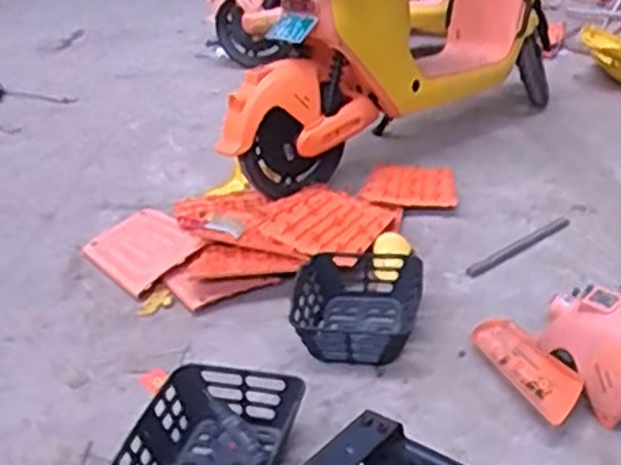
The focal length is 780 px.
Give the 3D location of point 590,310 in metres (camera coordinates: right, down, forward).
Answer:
(0.570, 0.159, 1.578)

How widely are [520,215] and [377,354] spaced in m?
0.91

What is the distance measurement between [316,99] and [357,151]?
15.54 inches

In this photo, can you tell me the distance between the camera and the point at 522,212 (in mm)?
2464

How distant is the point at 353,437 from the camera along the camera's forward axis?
1.994 ft

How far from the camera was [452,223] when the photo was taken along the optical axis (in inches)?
94.71

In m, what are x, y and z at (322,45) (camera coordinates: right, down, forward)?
(0.038, -0.608, 2.527)

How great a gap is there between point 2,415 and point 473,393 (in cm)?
101.5

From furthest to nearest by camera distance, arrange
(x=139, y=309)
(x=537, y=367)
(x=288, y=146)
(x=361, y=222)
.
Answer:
(x=288, y=146) → (x=361, y=222) → (x=139, y=309) → (x=537, y=367)

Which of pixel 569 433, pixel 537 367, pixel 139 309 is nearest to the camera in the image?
pixel 569 433

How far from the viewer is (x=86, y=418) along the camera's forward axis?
164.5cm

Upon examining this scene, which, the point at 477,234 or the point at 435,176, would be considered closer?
the point at 477,234

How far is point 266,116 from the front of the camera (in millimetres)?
2436

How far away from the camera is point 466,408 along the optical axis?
64.95 inches

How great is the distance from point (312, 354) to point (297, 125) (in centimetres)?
94.7

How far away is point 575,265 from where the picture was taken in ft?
7.04

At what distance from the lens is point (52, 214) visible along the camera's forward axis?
99.53 inches

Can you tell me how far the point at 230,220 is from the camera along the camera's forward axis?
225.2cm

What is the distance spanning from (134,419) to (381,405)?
1.703 ft

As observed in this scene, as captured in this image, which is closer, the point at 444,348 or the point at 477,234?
the point at 444,348

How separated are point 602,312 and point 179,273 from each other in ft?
3.64

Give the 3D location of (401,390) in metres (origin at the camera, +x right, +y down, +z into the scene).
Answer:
(0.198, 0.348, 1.704)
